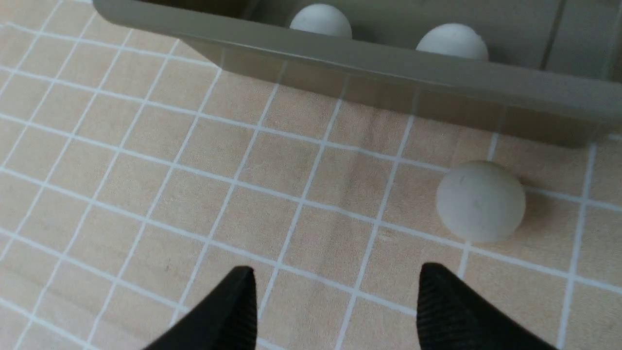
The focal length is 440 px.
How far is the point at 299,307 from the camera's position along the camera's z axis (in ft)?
0.775

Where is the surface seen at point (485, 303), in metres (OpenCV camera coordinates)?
(0.035, 0.025, 0.093)

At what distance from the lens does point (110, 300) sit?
26.8cm

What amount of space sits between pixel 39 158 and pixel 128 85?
3.36 inches

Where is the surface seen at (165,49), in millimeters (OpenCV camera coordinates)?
(-120, -104, 343)

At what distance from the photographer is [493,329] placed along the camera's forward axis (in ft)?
0.269

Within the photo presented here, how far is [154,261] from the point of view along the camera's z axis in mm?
271

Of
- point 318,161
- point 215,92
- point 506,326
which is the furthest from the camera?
point 215,92

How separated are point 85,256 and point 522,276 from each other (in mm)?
258

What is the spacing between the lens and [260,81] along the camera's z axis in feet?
1.006

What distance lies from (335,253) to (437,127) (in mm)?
95

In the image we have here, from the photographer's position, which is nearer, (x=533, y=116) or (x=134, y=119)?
(x=533, y=116)

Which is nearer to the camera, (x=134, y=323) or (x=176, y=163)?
(x=134, y=323)

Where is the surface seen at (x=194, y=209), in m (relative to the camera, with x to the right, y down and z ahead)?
(-0.080, 0.017, 0.278)

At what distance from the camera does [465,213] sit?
0.201m

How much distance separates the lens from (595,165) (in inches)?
8.98

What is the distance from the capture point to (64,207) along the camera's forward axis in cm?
30.6

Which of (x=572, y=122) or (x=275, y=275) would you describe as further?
(x=275, y=275)

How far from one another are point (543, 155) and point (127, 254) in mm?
251

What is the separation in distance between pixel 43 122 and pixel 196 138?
13.9cm

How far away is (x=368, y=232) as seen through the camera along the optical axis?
9.59 inches

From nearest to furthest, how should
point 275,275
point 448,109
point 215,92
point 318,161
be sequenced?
1. point 448,109
2. point 275,275
3. point 318,161
4. point 215,92

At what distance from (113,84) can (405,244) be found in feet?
0.837
